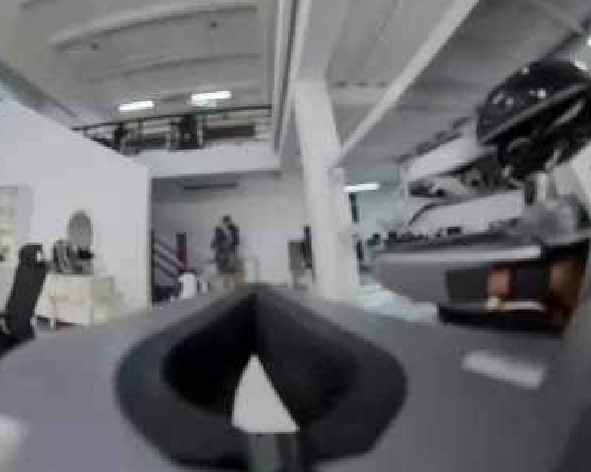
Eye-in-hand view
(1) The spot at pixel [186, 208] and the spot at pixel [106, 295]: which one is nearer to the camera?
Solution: spot at pixel [106, 295]
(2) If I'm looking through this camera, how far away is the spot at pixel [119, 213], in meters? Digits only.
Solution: 2.38
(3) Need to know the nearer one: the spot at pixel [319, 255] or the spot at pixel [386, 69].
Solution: spot at pixel [319, 255]
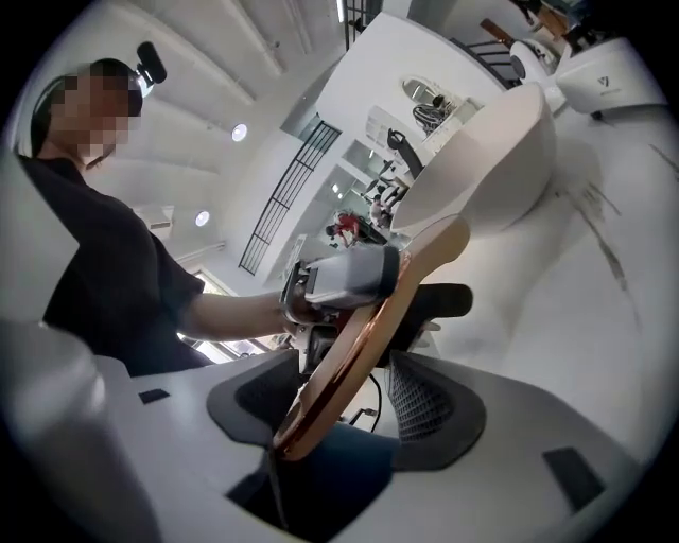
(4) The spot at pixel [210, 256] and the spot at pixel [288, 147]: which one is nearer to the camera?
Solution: spot at pixel [288, 147]
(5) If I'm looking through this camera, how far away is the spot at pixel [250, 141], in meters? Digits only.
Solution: 4.20
